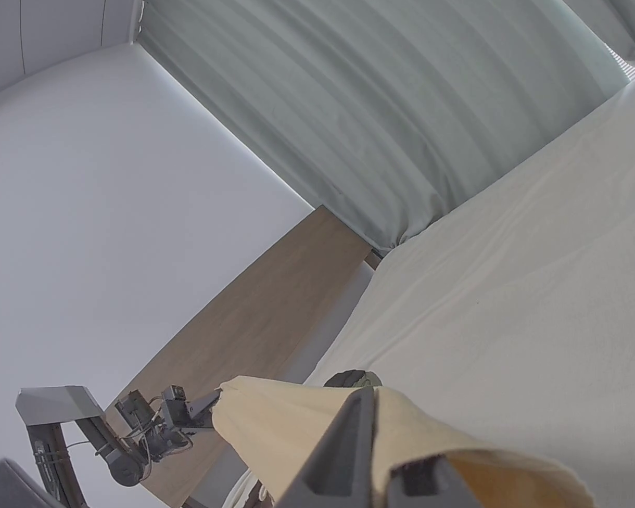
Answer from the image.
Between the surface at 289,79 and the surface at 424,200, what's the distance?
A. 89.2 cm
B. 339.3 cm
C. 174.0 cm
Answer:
A. 89.2 cm
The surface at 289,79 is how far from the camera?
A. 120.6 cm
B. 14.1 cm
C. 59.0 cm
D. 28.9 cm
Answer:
A. 120.6 cm
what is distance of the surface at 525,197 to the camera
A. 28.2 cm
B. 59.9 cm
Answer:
B. 59.9 cm
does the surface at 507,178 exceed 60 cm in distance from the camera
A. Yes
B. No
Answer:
A. Yes
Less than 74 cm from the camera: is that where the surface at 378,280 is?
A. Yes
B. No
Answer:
B. No
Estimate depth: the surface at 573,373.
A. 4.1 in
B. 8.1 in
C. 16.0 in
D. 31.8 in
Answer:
B. 8.1 in
